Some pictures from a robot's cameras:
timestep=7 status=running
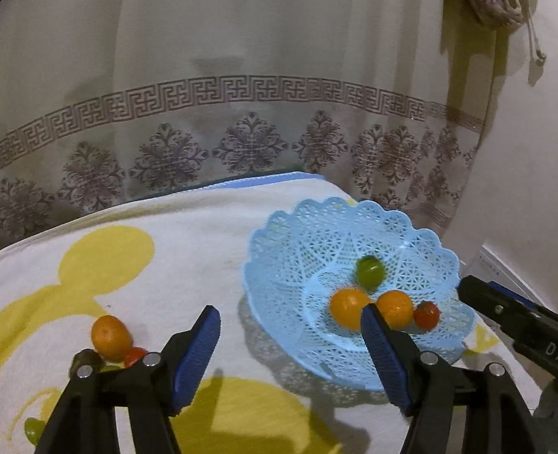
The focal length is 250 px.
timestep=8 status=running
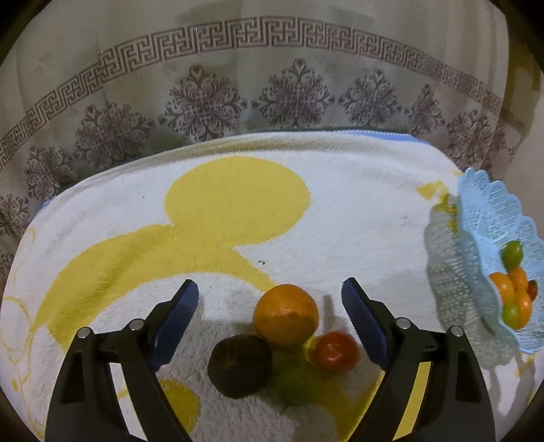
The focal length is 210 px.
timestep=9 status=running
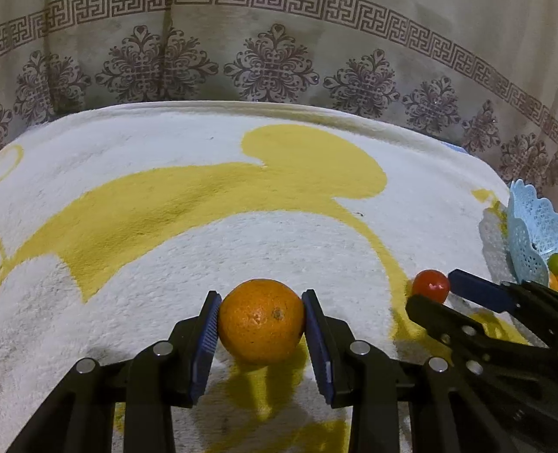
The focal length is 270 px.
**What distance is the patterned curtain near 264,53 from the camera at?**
roughly 31.8 cm

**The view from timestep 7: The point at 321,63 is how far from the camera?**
roughly 40.3 cm

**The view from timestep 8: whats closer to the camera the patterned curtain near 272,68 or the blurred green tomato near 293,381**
the blurred green tomato

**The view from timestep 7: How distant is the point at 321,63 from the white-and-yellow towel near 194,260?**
roughly 41.1 cm

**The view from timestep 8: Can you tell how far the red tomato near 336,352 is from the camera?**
roughly 9.6 cm

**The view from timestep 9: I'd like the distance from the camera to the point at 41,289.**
roughly 10.9 cm

